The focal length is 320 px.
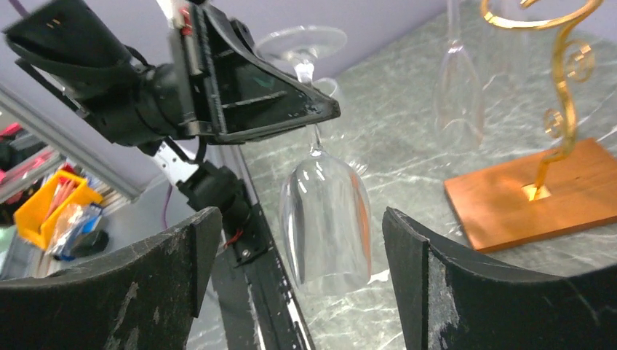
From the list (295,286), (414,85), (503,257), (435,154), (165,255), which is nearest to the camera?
(165,255)

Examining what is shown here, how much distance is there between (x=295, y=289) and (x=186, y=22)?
1.296 ft

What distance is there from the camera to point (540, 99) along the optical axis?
1.758 feet

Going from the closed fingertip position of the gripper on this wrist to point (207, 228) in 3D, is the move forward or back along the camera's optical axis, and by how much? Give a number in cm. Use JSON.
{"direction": "back", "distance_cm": 2.1}

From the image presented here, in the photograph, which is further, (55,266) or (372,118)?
(55,266)

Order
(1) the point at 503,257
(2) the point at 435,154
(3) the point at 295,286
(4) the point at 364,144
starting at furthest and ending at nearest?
1. (4) the point at 364,144
2. (2) the point at 435,154
3. (3) the point at 295,286
4. (1) the point at 503,257

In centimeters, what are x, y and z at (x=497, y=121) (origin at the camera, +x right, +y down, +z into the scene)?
(31.7, -9.0, 54.2)

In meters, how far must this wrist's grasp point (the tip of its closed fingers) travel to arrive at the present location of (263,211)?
0.472

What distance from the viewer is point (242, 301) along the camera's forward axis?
1.646 ft

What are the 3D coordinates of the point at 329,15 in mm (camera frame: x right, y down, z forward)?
(35, -366, 731)

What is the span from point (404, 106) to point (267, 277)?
0.423 metres

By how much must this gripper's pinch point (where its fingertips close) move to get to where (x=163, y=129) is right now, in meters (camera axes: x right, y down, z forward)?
(-0.122, -0.056, 0.117)

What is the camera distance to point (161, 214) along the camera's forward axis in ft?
2.348

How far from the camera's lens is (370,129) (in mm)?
642

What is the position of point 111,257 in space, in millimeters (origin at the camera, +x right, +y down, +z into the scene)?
(-57, 24, 88)

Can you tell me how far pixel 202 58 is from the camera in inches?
8.84

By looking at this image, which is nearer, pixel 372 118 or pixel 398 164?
pixel 398 164

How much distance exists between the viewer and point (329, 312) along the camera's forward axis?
447mm

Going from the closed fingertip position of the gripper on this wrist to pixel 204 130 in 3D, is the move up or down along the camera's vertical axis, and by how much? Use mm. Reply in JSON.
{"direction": "up", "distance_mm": 49}

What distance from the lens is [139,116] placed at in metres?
0.264

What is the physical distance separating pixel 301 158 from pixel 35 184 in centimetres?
105.8

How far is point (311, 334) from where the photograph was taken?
437mm

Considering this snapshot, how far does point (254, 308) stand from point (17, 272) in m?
2.328

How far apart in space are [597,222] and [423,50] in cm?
50.7

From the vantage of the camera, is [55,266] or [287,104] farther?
[55,266]

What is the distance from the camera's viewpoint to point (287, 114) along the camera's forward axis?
0.230m

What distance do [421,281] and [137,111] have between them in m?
0.261
